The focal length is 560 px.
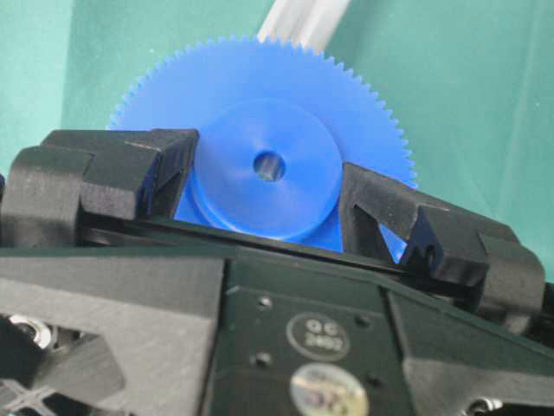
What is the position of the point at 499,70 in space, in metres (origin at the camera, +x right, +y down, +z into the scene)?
(0.105, -0.068, 0.262)

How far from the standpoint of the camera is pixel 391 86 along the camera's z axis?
259 millimetres

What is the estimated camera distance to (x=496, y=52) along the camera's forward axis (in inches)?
10.25

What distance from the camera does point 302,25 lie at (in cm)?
24.5

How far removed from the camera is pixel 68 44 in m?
0.246

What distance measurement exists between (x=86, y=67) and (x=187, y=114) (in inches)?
4.01

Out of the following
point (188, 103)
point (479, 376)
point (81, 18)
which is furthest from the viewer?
point (81, 18)

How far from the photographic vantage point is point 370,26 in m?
0.254

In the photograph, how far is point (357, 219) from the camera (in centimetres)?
17.1

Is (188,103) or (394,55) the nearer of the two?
(188,103)

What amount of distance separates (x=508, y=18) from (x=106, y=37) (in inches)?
7.19

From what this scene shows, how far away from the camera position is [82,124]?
0.254 metres

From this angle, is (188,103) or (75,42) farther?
(75,42)

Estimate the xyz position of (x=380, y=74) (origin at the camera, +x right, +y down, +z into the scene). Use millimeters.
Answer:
(49, -65, 258)

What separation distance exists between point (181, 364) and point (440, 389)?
4.2 centimetres

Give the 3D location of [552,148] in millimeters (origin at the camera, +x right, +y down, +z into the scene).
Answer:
(136, -33, 273)

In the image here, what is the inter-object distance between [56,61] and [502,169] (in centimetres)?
21.1

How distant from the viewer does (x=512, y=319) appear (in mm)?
119

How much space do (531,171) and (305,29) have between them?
12.9cm

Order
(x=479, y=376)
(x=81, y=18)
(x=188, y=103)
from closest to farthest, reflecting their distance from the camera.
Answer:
(x=479, y=376)
(x=188, y=103)
(x=81, y=18)

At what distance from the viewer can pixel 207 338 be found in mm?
88

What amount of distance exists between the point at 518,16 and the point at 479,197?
3.36 inches

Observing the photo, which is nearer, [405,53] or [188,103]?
[188,103]
